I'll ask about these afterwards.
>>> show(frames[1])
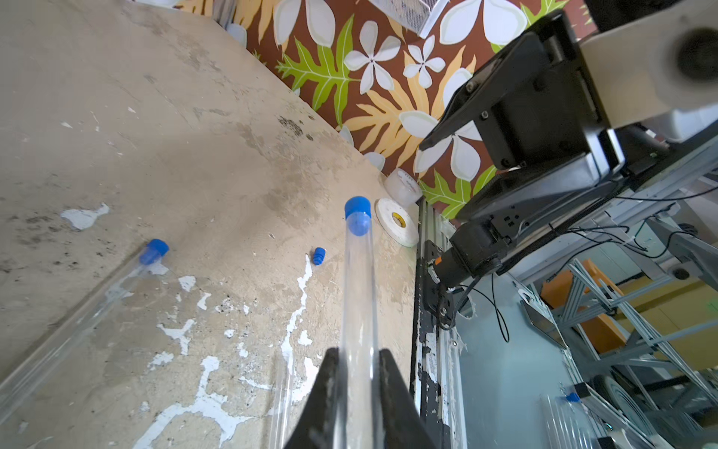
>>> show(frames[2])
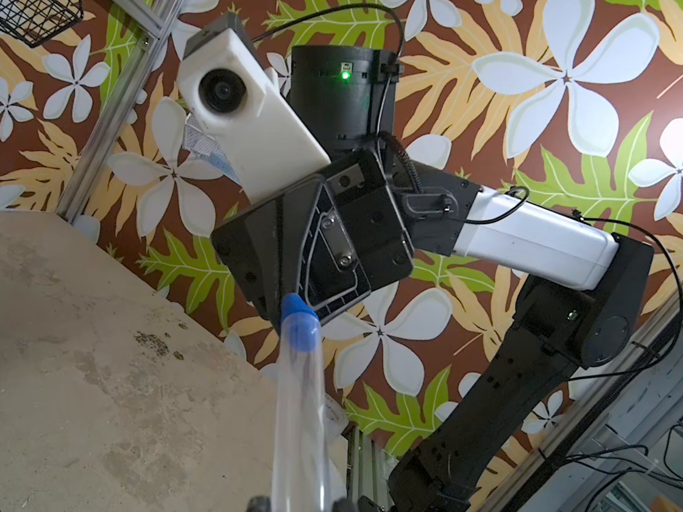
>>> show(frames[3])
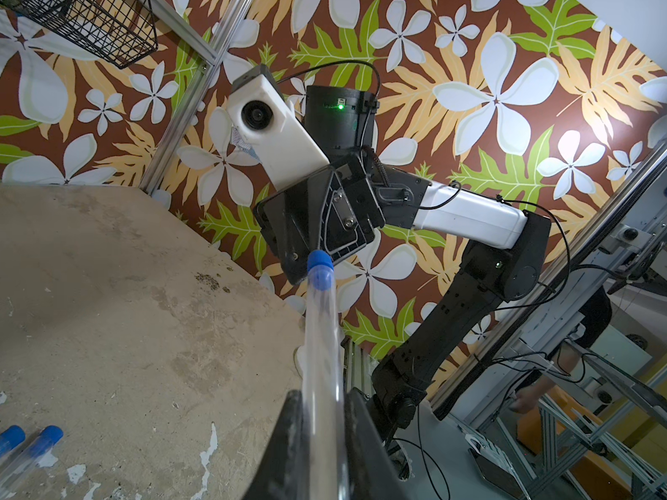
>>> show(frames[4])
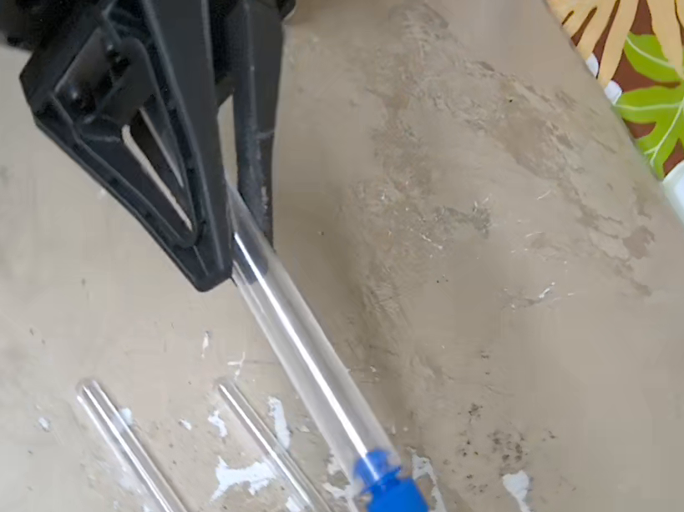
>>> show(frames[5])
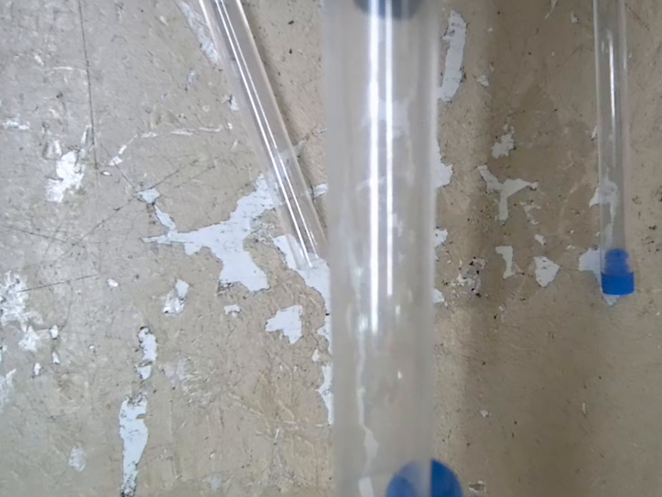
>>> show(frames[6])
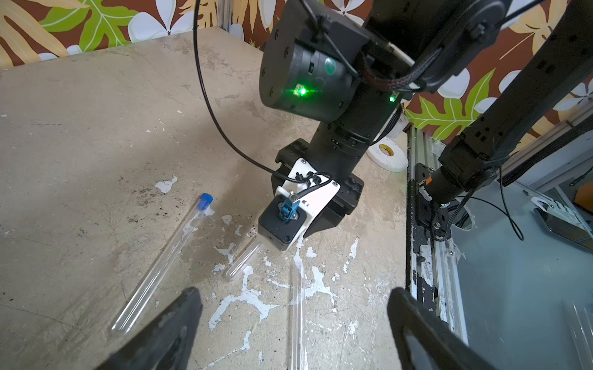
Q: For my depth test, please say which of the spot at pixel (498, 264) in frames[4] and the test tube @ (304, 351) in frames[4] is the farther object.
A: The spot at pixel (498, 264) in frames[4]
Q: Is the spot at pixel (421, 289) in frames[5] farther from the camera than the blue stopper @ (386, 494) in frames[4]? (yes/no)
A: No
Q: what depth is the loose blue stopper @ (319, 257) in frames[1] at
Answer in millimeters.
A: 347 mm
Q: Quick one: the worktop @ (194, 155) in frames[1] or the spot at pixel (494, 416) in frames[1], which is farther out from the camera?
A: The spot at pixel (494, 416) in frames[1]
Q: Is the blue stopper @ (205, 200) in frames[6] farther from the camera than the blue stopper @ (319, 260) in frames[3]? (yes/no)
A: Yes
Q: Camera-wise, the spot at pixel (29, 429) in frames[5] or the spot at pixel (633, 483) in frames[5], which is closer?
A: The spot at pixel (29, 429) in frames[5]
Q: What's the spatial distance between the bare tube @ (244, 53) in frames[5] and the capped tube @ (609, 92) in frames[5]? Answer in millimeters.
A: 171 mm
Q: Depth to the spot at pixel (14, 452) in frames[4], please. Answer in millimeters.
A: 302 mm
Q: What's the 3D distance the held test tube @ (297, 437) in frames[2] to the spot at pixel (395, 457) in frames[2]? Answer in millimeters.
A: 810 mm
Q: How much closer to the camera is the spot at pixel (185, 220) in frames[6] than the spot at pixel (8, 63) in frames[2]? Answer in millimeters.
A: 280 mm
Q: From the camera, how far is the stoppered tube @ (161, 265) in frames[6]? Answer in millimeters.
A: 234 mm
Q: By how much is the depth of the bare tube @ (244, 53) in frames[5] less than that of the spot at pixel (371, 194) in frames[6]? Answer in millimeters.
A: 220 mm
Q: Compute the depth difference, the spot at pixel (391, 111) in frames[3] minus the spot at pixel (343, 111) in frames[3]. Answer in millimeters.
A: 457 mm
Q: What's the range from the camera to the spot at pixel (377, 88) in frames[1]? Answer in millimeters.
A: 671 mm
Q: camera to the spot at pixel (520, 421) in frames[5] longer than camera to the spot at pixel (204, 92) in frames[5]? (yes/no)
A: Yes
